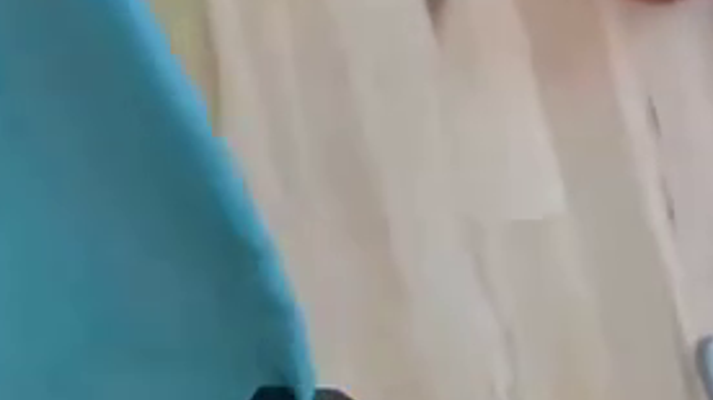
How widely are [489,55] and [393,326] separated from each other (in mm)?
133

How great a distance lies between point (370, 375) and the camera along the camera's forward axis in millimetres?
352

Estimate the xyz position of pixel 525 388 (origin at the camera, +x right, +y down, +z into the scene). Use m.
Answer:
(0.073, 0.084, 0.378)

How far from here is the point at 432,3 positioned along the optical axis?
39.4 centimetres

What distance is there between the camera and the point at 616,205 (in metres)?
0.413

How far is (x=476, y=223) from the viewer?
0.383 m

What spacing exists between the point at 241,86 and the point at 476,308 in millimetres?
140

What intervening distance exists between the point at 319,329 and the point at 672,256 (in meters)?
0.179

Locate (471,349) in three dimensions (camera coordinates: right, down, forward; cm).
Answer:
(4.8, 6.6, 37.2)

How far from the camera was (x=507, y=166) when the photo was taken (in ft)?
1.293

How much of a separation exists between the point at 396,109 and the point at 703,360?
188 mm

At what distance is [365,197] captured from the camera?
1.198 feet

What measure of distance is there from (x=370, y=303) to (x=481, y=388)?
0.206 feet

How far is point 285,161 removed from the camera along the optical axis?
0.354 meters

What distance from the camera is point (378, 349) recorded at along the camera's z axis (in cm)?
35.5

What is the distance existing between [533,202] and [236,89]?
144 mm

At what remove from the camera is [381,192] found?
368 millimetres

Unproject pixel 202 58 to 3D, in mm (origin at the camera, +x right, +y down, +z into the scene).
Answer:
(-64, -58, 347)
